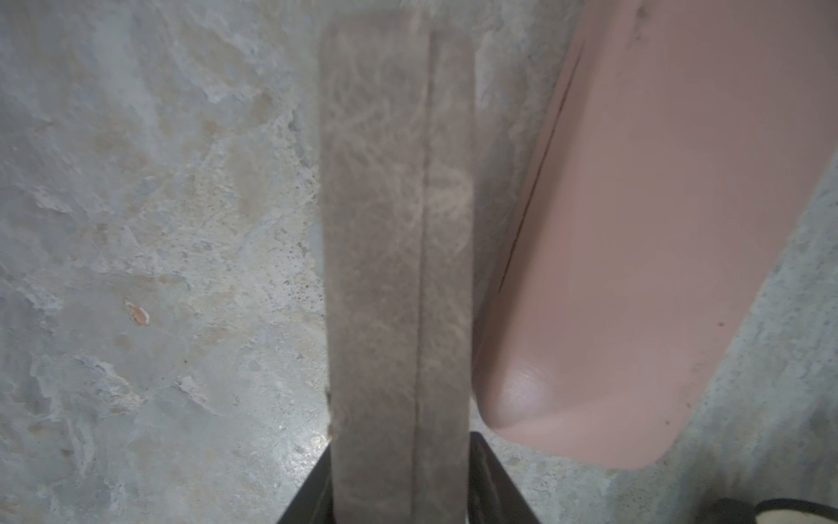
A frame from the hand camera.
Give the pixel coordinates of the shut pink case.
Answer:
(634, 226)
